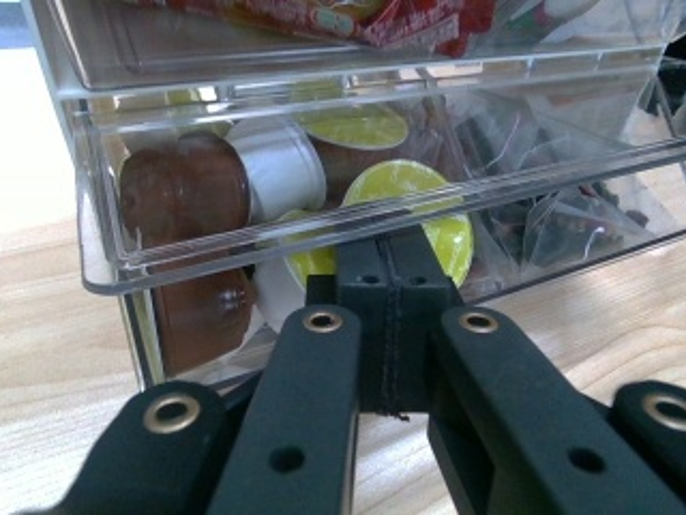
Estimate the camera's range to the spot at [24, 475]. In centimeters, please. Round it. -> It's about 18 centimeters away.
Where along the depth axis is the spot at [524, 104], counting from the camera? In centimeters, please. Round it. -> That's 24 centimeters.
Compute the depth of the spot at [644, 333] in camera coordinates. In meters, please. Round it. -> The camera is 0.28 meters from the spot at [644, 333].
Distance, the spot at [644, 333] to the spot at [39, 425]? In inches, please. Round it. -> Looks like 13 inches.
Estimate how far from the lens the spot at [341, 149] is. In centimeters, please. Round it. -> 19 centimeters from the camera.
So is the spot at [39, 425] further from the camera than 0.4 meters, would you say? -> No
